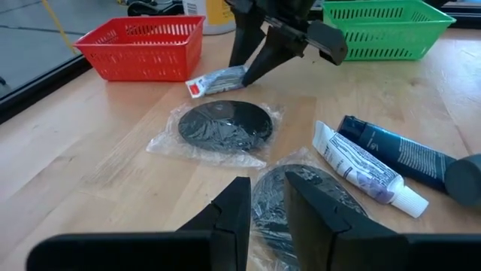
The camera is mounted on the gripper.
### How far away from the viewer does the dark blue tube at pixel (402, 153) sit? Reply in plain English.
The dark blue tube at pixel (402, 153) sits 19.8 cm from the camera.

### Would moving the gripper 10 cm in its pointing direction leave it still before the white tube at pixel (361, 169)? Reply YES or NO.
NO.

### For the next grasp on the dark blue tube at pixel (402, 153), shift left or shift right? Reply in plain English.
In the photo, the dark blue tube at pixel (402, 153) is found to the right of the gripper.

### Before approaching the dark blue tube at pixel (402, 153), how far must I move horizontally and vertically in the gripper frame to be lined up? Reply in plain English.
The sideways and vertical offset from the gripper's axis to the dark blue tube at pixel (402, 153) is 12.1 cm right and 2.4 cm down.

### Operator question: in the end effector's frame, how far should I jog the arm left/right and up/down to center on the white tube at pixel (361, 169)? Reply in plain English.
To line the gripper up with the white tube at pixel (361, 169) in its own frame, it should move 8.1 cm right and 3.1 cm down.

